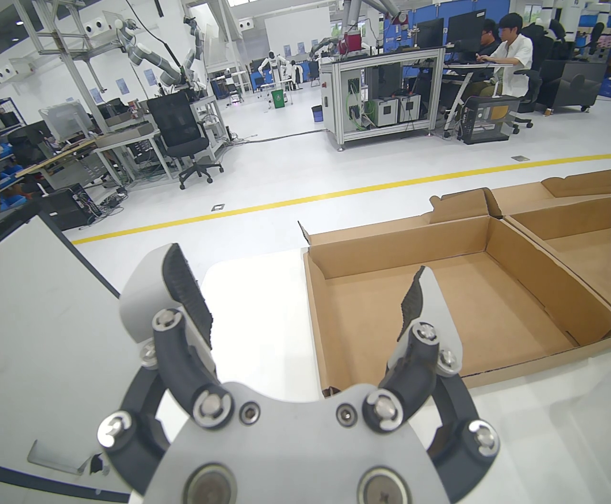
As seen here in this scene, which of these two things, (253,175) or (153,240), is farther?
(253,175)

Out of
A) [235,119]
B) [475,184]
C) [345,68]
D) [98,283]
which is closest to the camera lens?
[98,283]

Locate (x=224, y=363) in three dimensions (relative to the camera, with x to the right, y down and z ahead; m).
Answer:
(-0.106, 0.157, 0.325)

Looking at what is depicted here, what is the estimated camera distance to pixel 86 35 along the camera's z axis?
288.6cm

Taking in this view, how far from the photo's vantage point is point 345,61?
2446 millimetres

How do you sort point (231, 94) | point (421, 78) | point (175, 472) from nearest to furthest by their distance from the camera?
1. point (175, 472)
2. point (421, 78)
3. point (231, 94)

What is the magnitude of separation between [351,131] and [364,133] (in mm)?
183

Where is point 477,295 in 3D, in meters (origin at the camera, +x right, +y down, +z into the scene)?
(0.266, 0.060, 0.327)

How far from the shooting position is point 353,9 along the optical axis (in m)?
2.345

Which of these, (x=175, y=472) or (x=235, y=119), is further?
(x=235, y=119)

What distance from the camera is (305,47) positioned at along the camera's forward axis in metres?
5.211

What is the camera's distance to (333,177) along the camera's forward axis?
2381mm

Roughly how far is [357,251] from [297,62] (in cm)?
709.0

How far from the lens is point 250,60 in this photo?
5.661 metres

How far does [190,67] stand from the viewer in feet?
11.686

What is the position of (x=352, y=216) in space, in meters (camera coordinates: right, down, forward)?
(0.436, -0.303, 1.806)

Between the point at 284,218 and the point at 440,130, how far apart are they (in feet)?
8.699

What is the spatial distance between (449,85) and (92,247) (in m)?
4.614

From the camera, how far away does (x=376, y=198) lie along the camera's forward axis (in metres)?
1.939

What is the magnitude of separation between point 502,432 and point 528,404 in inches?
1.77

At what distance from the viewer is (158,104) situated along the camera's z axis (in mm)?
2570

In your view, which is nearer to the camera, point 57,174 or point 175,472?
point 175,472

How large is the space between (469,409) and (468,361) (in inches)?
10.23
